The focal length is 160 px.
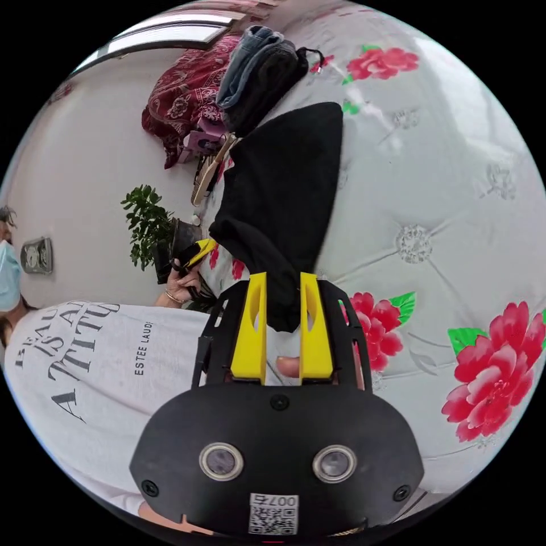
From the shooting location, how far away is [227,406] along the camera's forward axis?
4.2 centimetres

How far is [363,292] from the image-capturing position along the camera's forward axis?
0.472 ft

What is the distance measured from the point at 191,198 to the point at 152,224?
0.959ft

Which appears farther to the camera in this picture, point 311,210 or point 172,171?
point 172,171

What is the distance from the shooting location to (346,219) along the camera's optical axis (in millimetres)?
158

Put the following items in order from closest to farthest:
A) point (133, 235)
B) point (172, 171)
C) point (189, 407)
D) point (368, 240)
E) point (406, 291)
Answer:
point (189, 407)
point (406, 291)
point (368, 240)
point (133, 235)
point (172, 171)

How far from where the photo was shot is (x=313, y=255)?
19.4 cm

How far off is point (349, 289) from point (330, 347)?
0.105 m

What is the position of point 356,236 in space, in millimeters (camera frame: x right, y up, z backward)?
(85, 43, -149)

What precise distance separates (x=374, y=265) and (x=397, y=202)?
64 mm

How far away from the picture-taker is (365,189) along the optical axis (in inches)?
5.31

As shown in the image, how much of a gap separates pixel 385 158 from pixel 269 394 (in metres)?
0.207

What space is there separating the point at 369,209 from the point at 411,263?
0.217 feet

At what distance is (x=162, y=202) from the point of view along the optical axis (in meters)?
0.928

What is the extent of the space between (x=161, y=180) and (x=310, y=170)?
4.071ft

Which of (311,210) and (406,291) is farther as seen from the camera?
(311,210)

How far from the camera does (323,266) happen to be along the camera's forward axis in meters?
0.184

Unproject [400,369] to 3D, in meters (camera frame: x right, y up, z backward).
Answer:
(0.114, -0.082, -0.103)

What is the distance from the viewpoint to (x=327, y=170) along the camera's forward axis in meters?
0.166

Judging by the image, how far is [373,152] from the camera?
0.118m

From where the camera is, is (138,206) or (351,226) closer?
(351,226)

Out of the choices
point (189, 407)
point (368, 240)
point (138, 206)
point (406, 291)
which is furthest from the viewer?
point (138, 206)

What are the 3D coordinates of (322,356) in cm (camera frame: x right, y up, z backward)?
(2.1, -3.5, -6.4)
